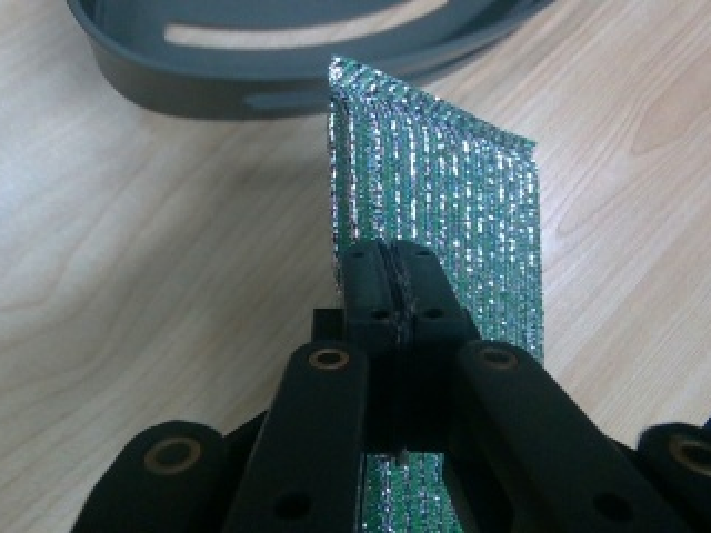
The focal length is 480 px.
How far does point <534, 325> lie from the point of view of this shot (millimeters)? The depth is 180 mm.
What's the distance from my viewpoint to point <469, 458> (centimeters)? Roughly 7.4 cm from the viewpoint.
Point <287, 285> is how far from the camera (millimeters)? 181 mm or so.
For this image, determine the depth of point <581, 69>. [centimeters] Depth: 22.4 cm.
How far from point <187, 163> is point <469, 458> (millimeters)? I'd say 141 mm.
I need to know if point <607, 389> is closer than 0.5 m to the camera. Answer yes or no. yes
